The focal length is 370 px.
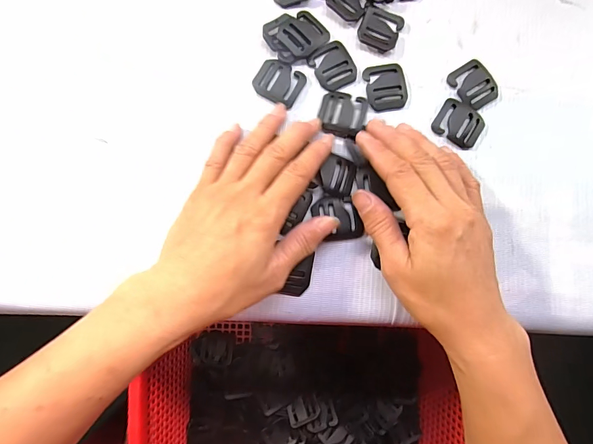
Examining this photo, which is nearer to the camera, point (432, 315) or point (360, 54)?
point (432, 315)

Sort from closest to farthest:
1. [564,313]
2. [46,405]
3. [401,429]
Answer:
[46,405] < [564,313] < [401,429]

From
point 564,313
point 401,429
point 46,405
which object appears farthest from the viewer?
point 401,429

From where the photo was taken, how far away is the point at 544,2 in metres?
0.294

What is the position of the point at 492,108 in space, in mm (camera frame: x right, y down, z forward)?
(150, -87, 282)

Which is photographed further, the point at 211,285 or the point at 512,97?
the point at 512,97

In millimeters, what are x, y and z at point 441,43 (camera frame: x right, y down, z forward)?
(113, -139, 286)

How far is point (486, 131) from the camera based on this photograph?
10.93 inches

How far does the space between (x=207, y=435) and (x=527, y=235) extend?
363 millimetres

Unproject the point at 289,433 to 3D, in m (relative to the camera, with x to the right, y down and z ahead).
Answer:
(-0.007, 0.225, 0.390)

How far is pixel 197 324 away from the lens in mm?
208

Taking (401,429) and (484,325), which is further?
(401,429)

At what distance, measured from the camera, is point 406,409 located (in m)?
0.401

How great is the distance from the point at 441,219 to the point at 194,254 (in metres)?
0.144

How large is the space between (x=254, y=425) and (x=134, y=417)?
132 millimetres

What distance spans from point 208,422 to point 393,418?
0.650 feet

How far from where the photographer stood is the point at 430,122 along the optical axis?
277 millimetres

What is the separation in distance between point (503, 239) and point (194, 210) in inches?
8.60

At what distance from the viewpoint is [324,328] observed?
0.408 meters

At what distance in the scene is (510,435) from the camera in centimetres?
20.7

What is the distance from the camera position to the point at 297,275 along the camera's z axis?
252 mm

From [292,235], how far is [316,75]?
0.415ft

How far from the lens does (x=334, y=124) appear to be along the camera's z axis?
0.270 m
